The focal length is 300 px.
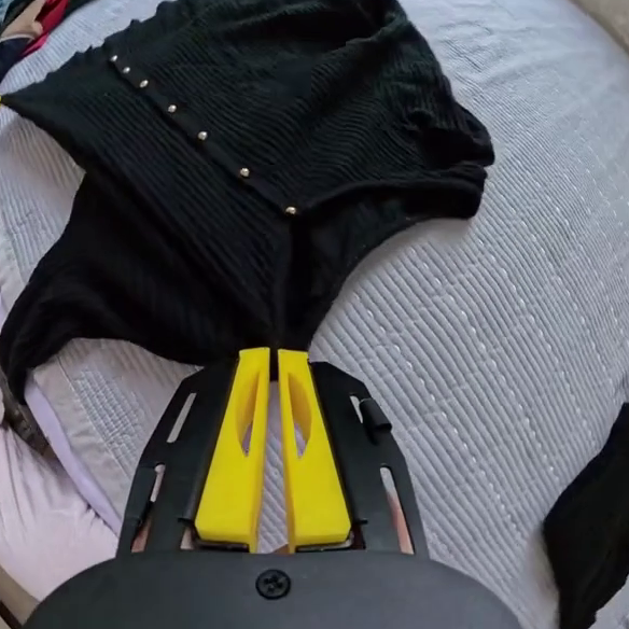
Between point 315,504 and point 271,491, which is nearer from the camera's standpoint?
point 315,504

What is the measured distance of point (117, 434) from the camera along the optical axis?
0.19 m

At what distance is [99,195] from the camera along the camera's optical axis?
20.8cm

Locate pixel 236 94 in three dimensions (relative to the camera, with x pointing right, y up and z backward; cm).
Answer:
(-6.5, 20.3, -22.9)

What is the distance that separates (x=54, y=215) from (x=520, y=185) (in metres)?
0.47

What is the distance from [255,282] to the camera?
0.665ft

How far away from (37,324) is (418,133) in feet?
1.25

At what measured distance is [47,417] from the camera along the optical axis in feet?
0.65

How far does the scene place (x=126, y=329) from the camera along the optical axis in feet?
0.66

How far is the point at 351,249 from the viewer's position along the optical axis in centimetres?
21.8

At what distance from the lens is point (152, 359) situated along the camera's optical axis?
0.674 feet

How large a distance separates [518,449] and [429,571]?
24.0cm

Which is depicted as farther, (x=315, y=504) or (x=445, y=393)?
(x=445, y=393)

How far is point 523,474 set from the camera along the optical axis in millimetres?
208

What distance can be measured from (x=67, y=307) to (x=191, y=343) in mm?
120

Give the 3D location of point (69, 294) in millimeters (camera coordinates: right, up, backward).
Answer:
(-199, 21, -193)

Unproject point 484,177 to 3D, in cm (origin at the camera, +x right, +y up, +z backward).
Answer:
(15.6, 12.6, -23.8)

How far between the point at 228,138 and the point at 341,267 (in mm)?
142

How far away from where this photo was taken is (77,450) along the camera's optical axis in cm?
19.3

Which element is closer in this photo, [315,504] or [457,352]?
[315,504]
